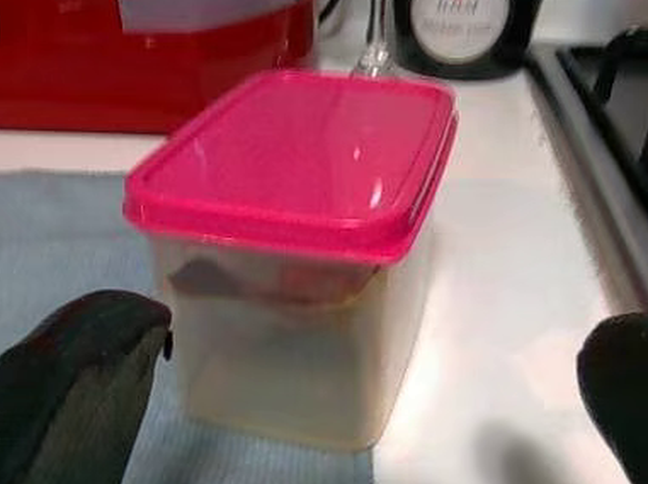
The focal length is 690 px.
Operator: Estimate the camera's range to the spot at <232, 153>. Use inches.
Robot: The distance between the lens and the spot at <232, 153> is 6.4 in.
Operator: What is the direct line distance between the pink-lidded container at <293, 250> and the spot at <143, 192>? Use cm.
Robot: Measured point to point, the pink-lidded container at <293, 250> and the spot at <143, 192> are 3.5 cm apart.
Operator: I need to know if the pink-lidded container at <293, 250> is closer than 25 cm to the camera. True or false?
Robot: true
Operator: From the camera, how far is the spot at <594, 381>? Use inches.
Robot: Along the camera's viewing axis, the spot at <594, 381> is 3.9 in out.
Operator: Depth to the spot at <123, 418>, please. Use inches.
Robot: From the viewpoint of this photo, the spot at <123, 418> is 3.3 in away.
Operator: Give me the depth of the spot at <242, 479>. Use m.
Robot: The camera is separated from the spot at <242, 479> by 0.158 m.
